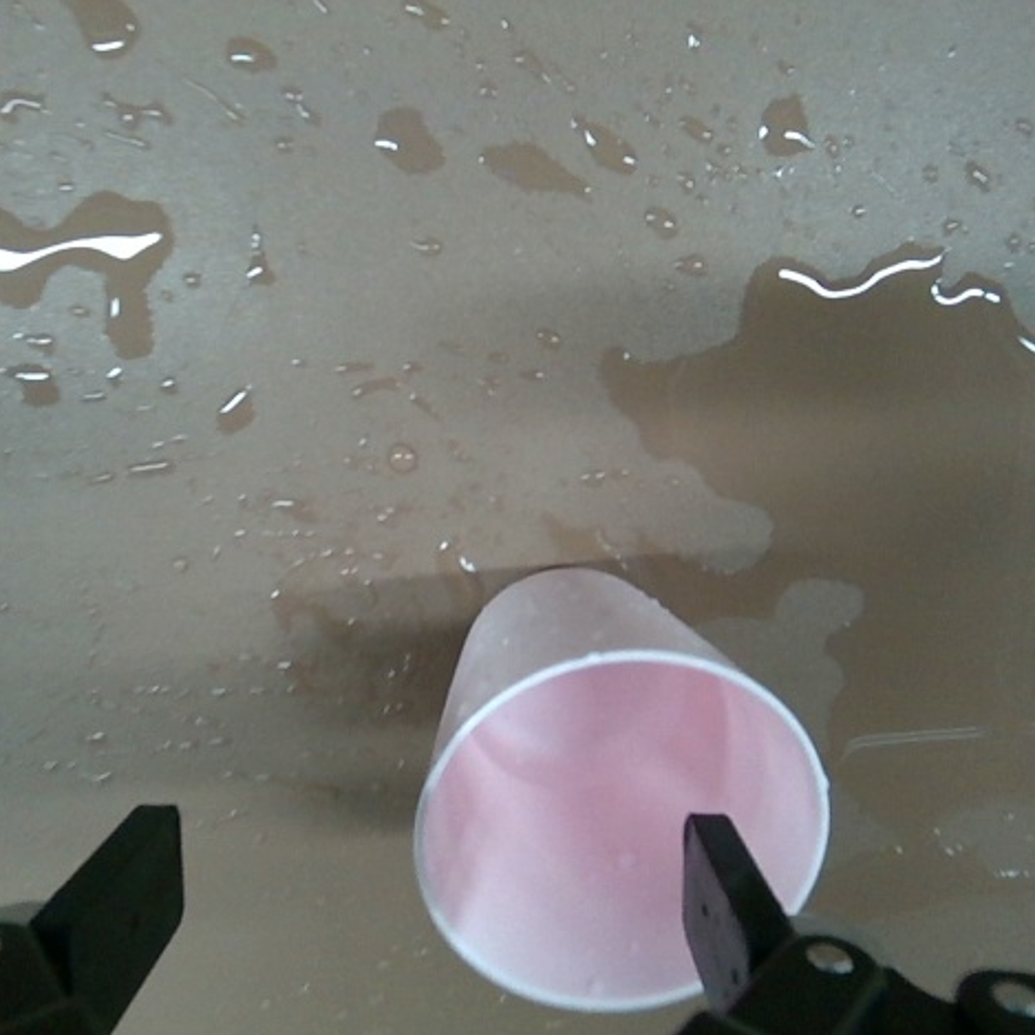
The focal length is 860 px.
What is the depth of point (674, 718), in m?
0.226
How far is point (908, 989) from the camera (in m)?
0.107
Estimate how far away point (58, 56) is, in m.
0.194
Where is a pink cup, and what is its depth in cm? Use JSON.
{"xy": [585, 830], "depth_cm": 21.5}
